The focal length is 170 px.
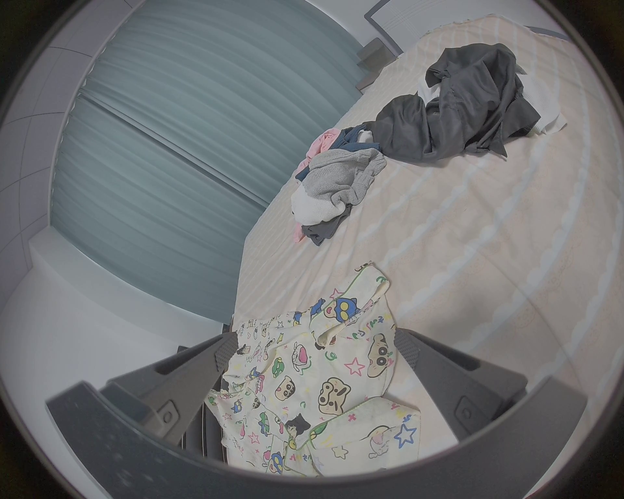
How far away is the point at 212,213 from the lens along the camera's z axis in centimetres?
132.3

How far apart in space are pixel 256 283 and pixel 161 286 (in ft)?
5.557

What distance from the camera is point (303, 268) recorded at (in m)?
0.415

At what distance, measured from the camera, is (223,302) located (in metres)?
1.852

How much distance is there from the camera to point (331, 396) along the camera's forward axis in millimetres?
181

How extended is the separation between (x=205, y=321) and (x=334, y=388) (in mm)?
2236

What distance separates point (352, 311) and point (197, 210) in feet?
5.037

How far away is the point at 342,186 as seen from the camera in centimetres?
36.2

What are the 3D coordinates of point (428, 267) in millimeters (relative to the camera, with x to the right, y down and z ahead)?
(149, 22, 188)

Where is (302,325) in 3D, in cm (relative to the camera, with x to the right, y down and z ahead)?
(-1.7, 14.2, 30.3)

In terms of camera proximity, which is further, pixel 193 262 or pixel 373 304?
pixel 193 262

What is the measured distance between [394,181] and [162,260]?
199.7 cm

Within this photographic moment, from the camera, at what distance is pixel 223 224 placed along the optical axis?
4.610 ft

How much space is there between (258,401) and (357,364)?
11.32 inches

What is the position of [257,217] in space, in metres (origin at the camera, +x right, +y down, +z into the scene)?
(-0.482, -0.295, 1.452)

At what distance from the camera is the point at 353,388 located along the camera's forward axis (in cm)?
17.9

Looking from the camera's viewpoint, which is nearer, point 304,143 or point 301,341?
point 301,341

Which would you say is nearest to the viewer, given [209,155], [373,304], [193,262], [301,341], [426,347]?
[426,347]

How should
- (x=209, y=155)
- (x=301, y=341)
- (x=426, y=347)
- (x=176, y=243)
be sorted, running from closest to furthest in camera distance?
(x=426, y=347) < (x=301, y=341) < (x=209, y=155) < (x=176, y=243)

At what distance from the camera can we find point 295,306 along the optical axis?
14.21 inches

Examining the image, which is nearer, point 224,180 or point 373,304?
point 373,304

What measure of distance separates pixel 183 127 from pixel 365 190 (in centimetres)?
145.4

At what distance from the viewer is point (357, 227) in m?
0.328
